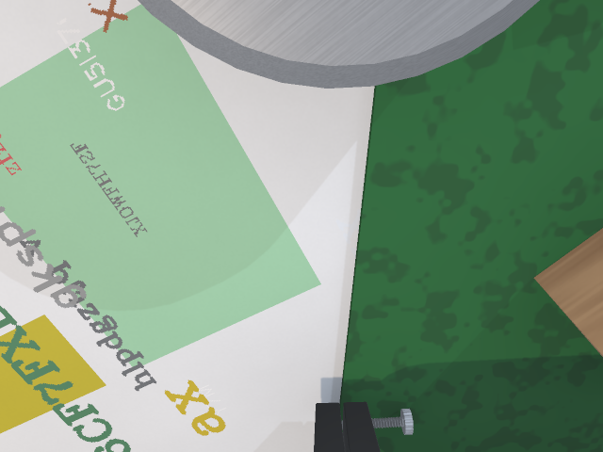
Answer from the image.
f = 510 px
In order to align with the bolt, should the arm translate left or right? Right.
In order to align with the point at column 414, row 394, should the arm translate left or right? Right.
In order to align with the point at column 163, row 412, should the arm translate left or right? Left.
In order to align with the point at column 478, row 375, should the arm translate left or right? Right.
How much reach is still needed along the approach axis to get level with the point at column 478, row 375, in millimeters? Roughly 6mm.
